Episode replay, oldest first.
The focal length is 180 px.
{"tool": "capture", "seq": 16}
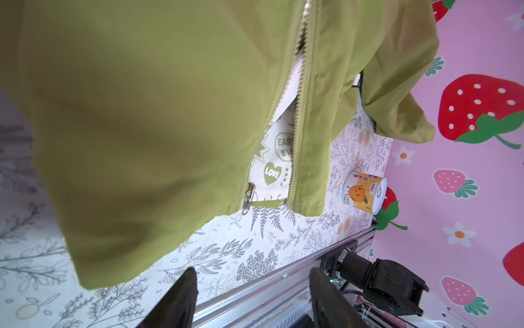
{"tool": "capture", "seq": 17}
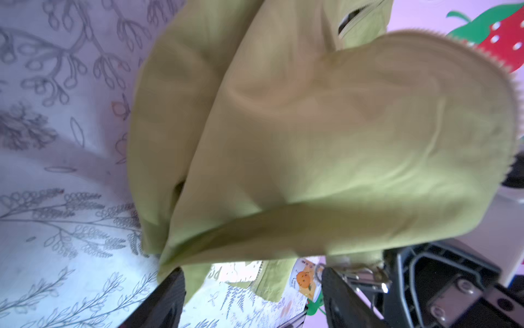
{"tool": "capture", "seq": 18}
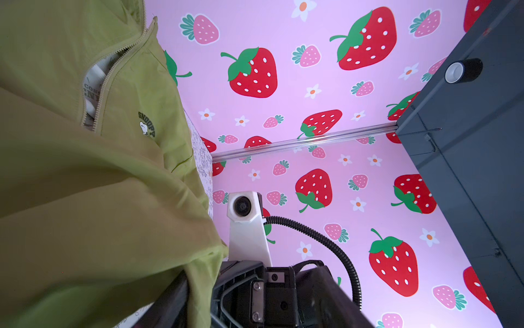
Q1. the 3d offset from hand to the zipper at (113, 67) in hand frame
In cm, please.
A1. Along the gripper's own axes, the zipper at (113, 67) is offset from the fingertips by 22.1 centimeters to the left, 9.6 centimeters up and 27.3 centimeters forward.

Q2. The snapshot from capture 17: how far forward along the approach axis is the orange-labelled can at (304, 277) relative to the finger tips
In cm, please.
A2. The axial distance from the jaws to the orange-labelled can at (304, 277) is 20.8 centimeters.

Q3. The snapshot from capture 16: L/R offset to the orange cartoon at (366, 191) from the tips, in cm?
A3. Centering the tool tip on the orange cartoon at (366, 191) calls for a sideways translation of 22.2 centimeters to the right.

